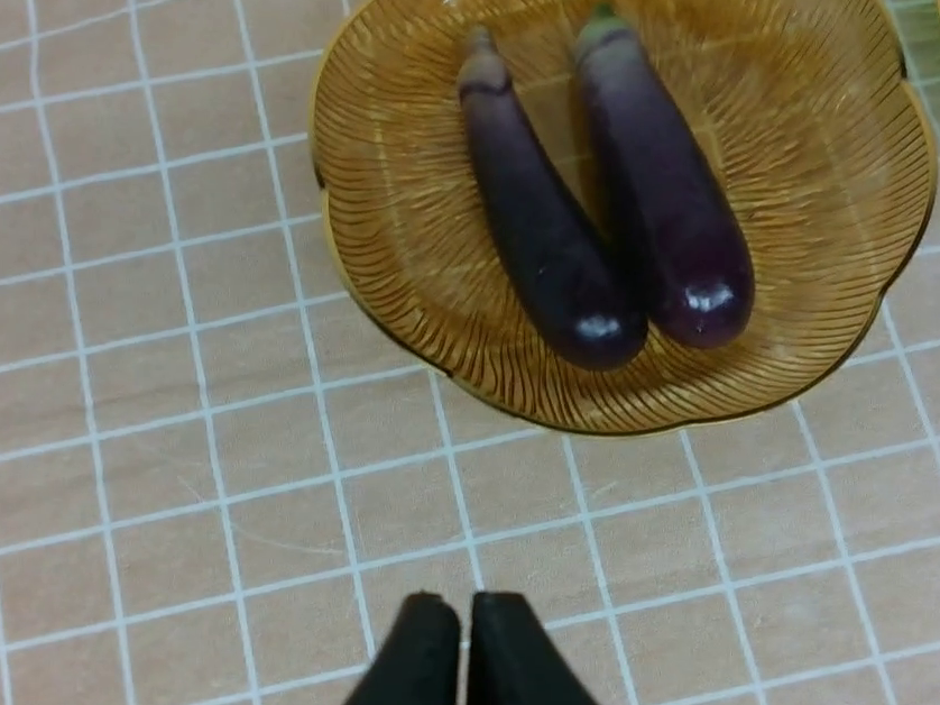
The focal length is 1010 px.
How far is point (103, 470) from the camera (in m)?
0.42
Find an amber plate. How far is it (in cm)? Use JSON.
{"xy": [783, 69], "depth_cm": 43.5}
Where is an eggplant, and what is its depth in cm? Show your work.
Position in the image: (684, 254)
Opposite edges: (606, 202), (702, 154)
Apparent size = sqrt((702 - 606)^2 + (202 - 154)^2) = 107 px
Real size: about 4.1 cm
Depth = focal length * real size / apparent size = 1010 * 4.1 / 107 = 38.7 cm
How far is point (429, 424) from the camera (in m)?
0.42
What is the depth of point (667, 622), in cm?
39.7
